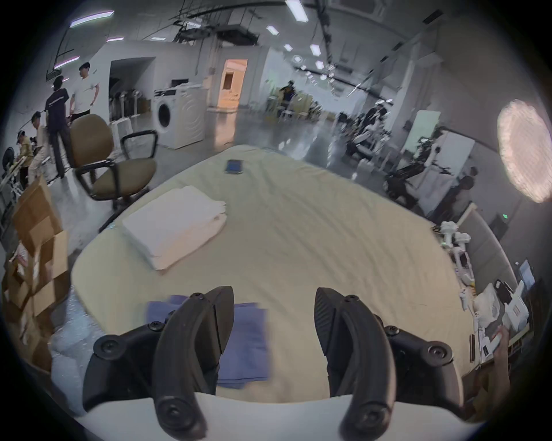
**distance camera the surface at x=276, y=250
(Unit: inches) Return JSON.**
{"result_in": 18.2}

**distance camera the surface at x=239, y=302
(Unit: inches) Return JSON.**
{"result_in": 13.0}

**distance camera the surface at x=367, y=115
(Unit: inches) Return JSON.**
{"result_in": 122.3}

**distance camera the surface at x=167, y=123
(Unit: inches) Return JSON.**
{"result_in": 63.3}

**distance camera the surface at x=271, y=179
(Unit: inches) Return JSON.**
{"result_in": 29.9}

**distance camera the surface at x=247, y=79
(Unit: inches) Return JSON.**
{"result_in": 185.0}

